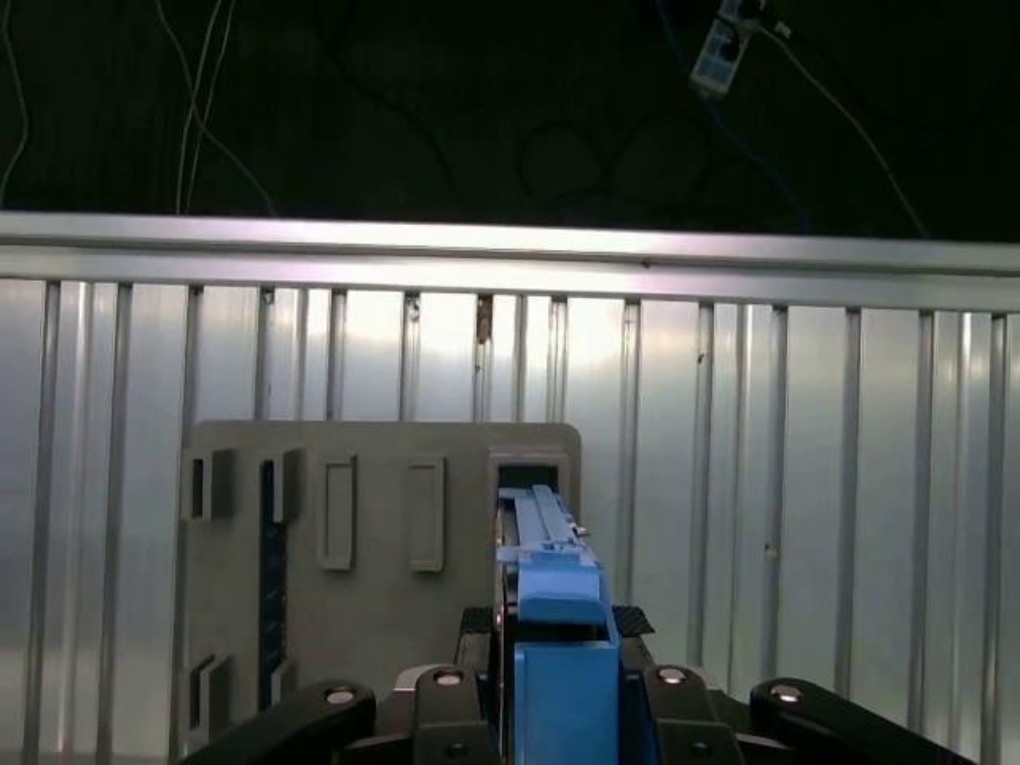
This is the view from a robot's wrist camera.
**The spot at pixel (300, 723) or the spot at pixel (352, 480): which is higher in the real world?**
The spot at pixel (300, 723)

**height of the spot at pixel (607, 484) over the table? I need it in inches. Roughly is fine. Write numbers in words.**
Zero inches

